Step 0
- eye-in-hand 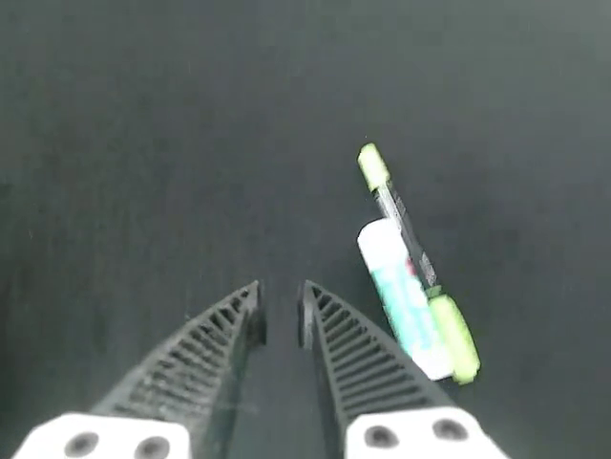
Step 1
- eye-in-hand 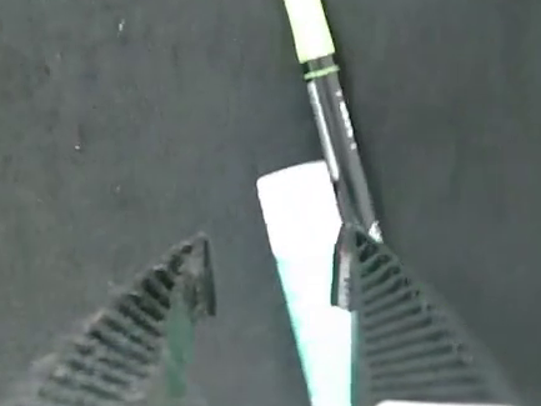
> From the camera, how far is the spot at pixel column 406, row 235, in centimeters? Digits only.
18
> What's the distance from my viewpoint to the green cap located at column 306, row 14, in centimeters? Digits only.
16
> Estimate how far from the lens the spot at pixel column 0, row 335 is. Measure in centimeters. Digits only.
17
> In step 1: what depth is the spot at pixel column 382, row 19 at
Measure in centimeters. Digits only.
17
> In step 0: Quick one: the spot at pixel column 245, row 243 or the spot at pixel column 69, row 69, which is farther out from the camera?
spot at pixel column 69, row 69
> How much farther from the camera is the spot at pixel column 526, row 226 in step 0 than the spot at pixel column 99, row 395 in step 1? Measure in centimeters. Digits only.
17
